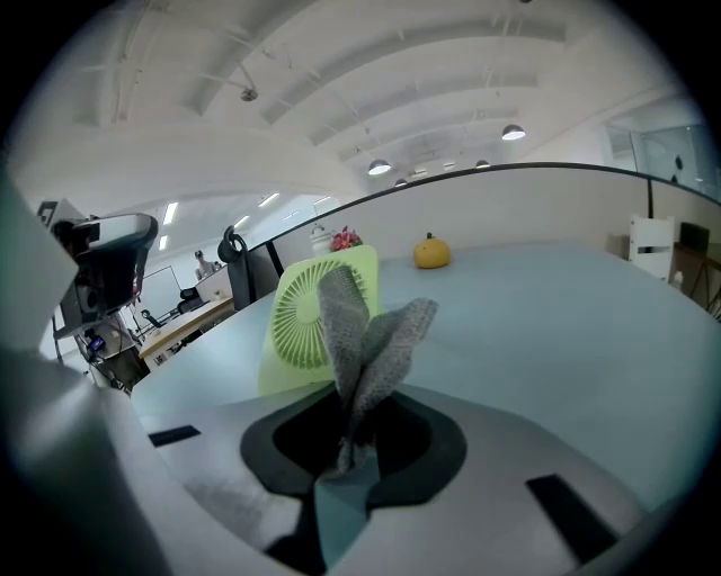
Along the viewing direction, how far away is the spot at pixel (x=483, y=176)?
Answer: Roughly 0.39 metres from the viewpoint.
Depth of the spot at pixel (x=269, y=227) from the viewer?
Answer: The spot at pixel (x=269, y=227) sits about 5.76 metres away.
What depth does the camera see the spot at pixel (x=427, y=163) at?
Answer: Approximately 4.53 metres.
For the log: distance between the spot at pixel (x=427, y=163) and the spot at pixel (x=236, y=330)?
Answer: 6.46 metres
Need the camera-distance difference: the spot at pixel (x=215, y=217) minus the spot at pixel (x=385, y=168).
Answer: The spot at pixel (x=215, y=217) sits 0.74 metres further back.
